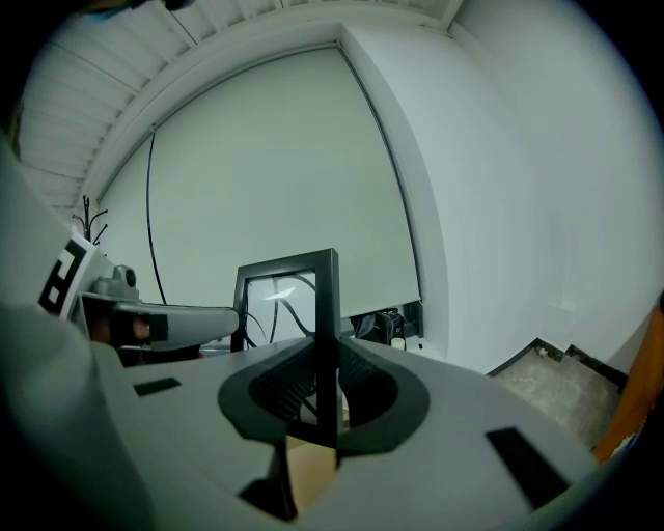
### closest to cam between the spot at pixel (406,312) and the spot at pixel (393,287)?
spot at pixel (393,287)

### closest to cam between the spot at pixel (314,393) and the spot at pixel (454,193)?
spot at pixel (314,393)

### closest to cam between the spot at pixel (309,126) and the spot at pixel (413,323)?
spot at pixel (309,126)

### What depth would a depth sensor at the camera report for the spot at pixel (391,273) in centimetres? No need to be exact. Digits only.
74

